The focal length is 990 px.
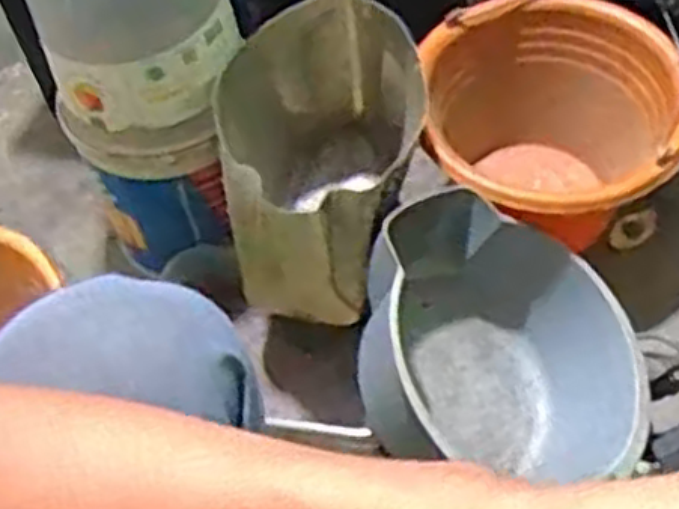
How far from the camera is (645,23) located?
0.921 metres

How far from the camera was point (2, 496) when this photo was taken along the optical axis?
0.304 meters

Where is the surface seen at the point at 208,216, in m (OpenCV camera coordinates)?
(-0.117, -0.035, 0.894)

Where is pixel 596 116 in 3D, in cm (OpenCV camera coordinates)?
(26.2, -14.0, 99.5)

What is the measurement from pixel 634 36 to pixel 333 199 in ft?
1.224

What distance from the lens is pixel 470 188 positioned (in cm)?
79.8

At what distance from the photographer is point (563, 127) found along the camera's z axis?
1.007m

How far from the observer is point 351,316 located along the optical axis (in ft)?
2.727

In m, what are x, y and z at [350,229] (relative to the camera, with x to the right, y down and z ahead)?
(0.009, -0.019, 0.764)

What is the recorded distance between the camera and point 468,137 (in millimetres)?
1009

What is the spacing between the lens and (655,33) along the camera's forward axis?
914mm

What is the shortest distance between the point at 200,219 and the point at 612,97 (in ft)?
1.383

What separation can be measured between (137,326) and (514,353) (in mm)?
520

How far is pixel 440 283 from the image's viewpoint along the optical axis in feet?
2.808

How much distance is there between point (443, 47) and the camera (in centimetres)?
92.8
